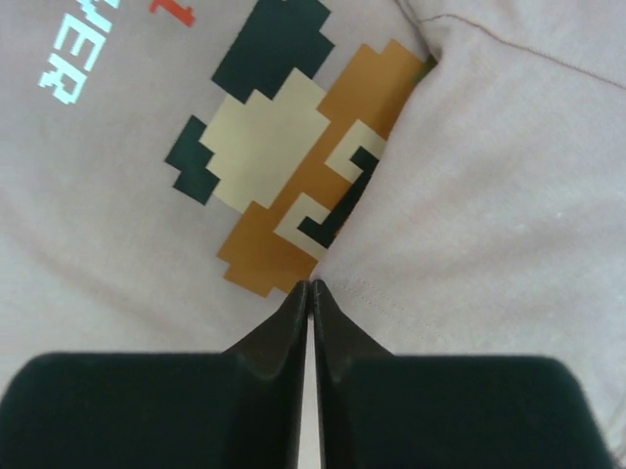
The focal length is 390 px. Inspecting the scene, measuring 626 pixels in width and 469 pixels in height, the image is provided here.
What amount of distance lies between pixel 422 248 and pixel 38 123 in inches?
5.95

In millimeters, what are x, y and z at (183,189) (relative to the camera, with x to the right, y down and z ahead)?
(-50, -19, 146)

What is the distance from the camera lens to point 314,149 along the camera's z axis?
14.3 centimetres

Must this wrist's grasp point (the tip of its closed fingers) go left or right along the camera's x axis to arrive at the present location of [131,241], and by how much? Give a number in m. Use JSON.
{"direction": "left", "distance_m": 0.072}

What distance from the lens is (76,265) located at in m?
0.158

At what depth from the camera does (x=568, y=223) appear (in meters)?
0.154

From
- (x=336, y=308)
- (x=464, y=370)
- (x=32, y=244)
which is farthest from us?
(x=32, y=244)

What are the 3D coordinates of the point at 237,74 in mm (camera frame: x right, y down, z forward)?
(-26, -56, 131)

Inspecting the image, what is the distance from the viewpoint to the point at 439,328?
0.573 ft

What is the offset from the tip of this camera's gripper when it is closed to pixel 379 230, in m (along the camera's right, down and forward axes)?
(0.027, -0.023, 0.003)

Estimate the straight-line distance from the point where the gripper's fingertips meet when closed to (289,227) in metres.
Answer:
0.026

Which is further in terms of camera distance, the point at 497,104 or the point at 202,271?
the point at 202,271

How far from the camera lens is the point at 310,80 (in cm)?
13.3

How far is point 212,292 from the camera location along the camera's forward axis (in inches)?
6.51

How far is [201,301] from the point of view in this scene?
16.7 centimetres

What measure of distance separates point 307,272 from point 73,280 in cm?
9.9

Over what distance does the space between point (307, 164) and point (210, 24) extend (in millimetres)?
56

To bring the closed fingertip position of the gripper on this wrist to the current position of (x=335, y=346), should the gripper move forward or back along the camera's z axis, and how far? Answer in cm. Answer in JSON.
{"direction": "back", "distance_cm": 6.6}

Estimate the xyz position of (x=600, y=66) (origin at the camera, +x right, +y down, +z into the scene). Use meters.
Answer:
(0.098, -0.059, 0.130)

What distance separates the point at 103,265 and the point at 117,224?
2.1 centimetres

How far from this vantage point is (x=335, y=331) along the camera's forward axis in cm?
9.2

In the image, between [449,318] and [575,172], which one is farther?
[449,318]

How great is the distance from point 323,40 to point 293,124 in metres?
0.029

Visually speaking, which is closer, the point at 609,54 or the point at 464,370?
the point at 464,370

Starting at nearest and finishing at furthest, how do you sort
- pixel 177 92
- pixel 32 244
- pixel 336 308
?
pixel 336 308, pixel 177 92, pixel 32 244

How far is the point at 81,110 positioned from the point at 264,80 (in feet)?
0.214

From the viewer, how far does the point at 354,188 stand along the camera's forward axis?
0.150 meters
